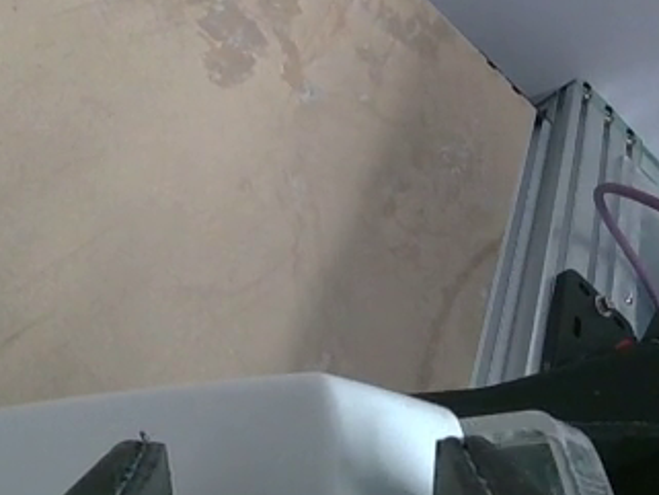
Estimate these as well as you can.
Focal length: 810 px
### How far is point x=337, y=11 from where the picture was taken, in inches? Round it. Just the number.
20

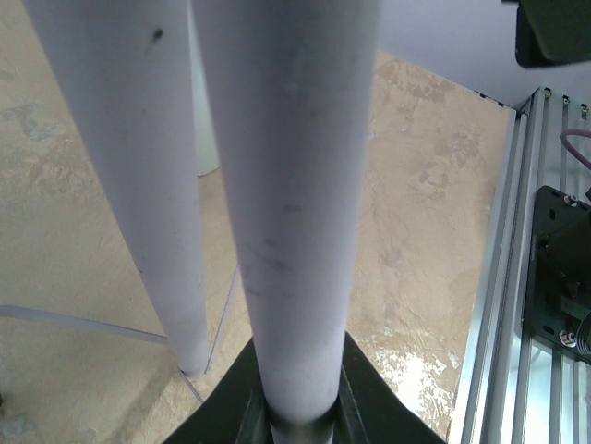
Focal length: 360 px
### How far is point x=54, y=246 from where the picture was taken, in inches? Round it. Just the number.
11

